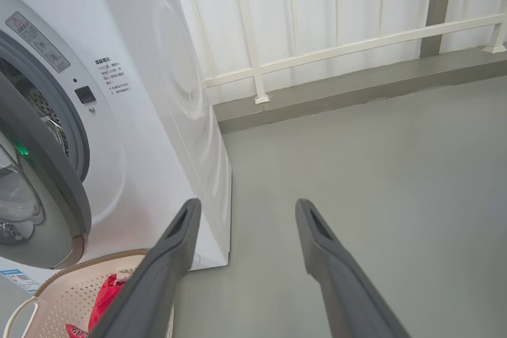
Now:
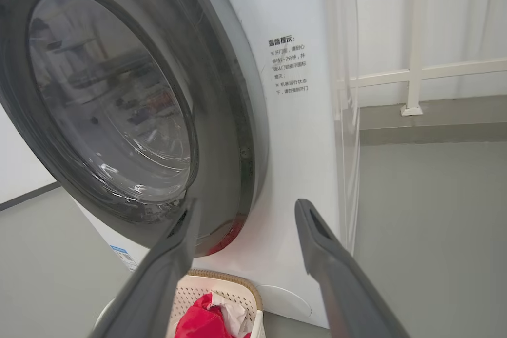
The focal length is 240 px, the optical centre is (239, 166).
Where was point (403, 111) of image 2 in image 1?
[256, 101]
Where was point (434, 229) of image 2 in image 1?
[281, 179]
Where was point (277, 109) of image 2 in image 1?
[115, 104]
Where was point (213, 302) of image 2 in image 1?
[118, 278]
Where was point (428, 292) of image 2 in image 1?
[279, 219]
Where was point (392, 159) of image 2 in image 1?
[254, 138]
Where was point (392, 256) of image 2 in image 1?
[256, 204]
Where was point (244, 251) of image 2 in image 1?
[131, 223]
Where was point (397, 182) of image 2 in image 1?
[258, 153]
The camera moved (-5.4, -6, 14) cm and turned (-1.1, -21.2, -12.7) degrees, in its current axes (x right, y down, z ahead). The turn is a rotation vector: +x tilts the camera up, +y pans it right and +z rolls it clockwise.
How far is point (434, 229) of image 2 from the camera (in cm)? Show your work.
Match in image 1: (281, 179)
Lens distortion: too large to triangulate
Depth ≈ 54.6 cm
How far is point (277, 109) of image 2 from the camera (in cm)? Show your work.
Match in image 1: (115, 104)
Lens distortion: small
Corrected for the turn = (115, 104) rotated by (1.1, 21.2, 12.7) degrees = (227, 91)
Shift in x = 227 - 277 = -50 px
Pixels from centre = 227 - 239 = -12 px
Depth = (focal length * move right - pixels from centre * move ahead) / shift = (240 * (-5.4) - (-12) * 14) / (-50) = (-1296 - (-168)) / (-50) = -1128 / (-50) = 22.6 cm
